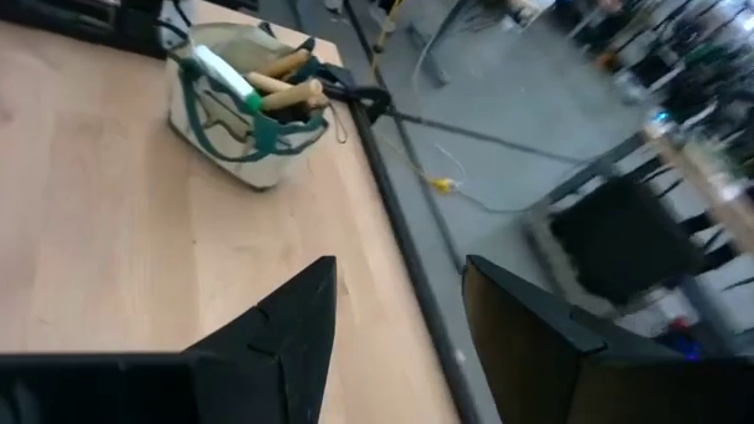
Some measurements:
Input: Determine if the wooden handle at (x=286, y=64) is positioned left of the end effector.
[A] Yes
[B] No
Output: A
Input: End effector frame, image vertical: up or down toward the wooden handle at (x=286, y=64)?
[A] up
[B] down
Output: A
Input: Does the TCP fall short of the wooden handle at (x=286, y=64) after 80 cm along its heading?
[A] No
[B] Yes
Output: A
